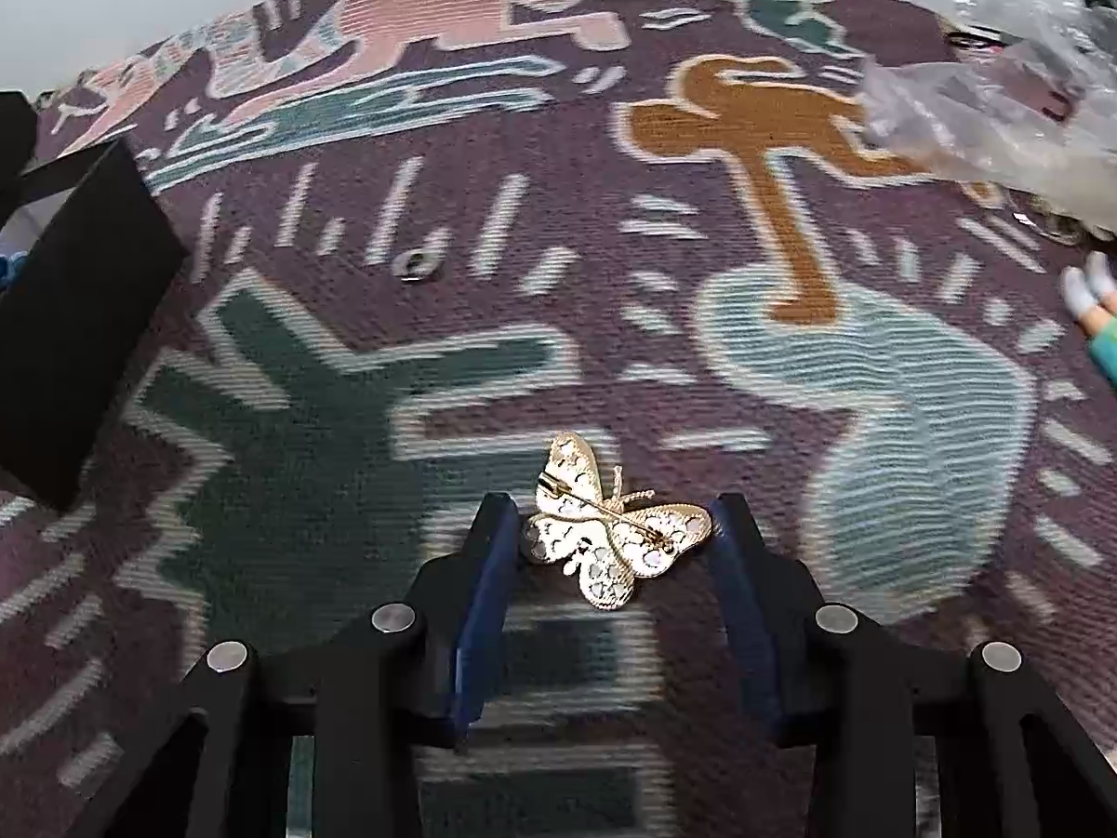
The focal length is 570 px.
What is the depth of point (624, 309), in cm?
16.6
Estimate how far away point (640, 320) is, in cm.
16.4
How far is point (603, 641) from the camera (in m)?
0.112
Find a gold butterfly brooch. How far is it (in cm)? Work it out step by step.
Position in the image: (614, 546)
Opposite edges: (536, 492), (668, 568)
Apparent span = sqrt((668 - 536)^2 + (568 - 492)^2) = 152 px
Physical span ≈ 3.4 cm
Distance from the camera = focal length * physical span / apparent span = 570 * 3.4 / 152 = 12.8 cm
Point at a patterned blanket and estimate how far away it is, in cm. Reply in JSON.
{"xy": [671, 247], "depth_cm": 18.2}
